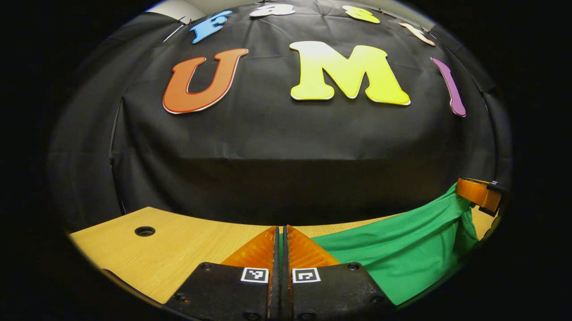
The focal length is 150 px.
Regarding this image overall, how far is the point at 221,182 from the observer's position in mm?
338

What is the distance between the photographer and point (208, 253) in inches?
6.83

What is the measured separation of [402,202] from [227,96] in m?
0.611

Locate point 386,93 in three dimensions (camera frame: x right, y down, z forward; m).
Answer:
(0.284, -0.218, 0.279)

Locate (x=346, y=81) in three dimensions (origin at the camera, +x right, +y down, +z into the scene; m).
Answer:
(0.162, -0.244, 0.296)

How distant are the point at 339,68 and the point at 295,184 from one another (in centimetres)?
37.7

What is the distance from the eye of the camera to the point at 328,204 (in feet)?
1.097

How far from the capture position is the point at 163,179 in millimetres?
333

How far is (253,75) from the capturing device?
0.319 metres

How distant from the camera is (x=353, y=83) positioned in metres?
0.293

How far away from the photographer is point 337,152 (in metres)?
0.311

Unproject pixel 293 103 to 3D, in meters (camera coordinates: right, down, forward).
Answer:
(0.021, -0.161, 0.316)

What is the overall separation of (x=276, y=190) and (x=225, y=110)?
261 millimetres

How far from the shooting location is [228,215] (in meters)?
0.347

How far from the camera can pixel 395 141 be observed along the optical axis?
0.293m

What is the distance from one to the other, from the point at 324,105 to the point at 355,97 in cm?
9.6

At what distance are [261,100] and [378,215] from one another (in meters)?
0.478

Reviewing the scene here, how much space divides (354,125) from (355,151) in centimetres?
7.2
